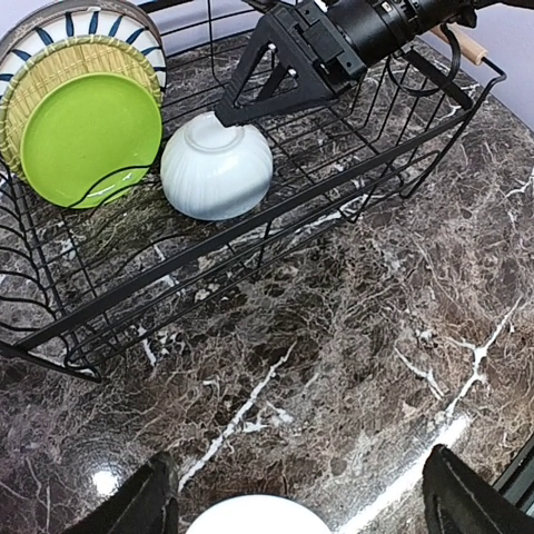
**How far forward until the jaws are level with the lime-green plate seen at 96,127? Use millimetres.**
~291 millimetres

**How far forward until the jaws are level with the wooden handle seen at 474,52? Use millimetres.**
~275 millimetres

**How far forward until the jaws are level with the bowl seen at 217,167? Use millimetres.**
~276 millimetres

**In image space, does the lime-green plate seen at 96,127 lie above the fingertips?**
yes

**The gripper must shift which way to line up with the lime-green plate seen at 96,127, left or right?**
left

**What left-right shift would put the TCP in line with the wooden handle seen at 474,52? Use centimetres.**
right: 16.0 centimetres

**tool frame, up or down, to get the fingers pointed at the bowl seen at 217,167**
up

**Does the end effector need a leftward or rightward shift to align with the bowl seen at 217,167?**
left

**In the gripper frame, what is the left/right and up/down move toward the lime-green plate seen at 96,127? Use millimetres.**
left: 199 millimetres, up: 82 millimetres

